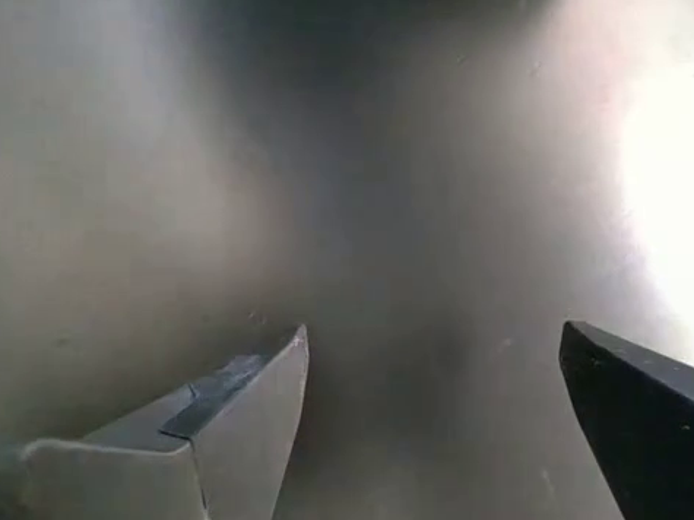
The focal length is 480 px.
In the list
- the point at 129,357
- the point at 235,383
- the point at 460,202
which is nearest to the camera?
the point at 235,383

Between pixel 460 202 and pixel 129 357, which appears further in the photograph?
pixel 460 202

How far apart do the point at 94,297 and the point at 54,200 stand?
0.91 inches

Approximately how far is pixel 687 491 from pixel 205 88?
4.98 inches

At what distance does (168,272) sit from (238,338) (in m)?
0.022

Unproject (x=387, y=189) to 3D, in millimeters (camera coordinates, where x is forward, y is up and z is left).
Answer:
(126, 19, -11)

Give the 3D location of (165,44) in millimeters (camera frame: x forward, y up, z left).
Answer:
(120, 53, 44)

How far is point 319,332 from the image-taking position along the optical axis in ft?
0.386

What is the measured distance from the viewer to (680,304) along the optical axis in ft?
0.460

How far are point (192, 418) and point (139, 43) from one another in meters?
0.096

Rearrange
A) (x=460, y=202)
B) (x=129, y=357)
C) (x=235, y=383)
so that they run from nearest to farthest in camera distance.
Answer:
(x=235, y=383)
(x=129, y=357)
(x=460, y=202)

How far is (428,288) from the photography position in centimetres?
12.5

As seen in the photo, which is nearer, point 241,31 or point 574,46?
point 241,31

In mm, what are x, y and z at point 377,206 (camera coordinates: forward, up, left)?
(125, 14, -8)

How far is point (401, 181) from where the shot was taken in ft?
0.418

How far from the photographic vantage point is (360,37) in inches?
5.15

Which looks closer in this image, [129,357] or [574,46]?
[129,357]

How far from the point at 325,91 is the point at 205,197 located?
1.66 inches

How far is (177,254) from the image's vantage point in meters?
0.114

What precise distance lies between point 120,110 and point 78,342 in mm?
54

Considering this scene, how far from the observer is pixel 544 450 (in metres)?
0.125

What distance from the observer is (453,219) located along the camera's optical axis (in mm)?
129

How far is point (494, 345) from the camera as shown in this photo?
0.414ft
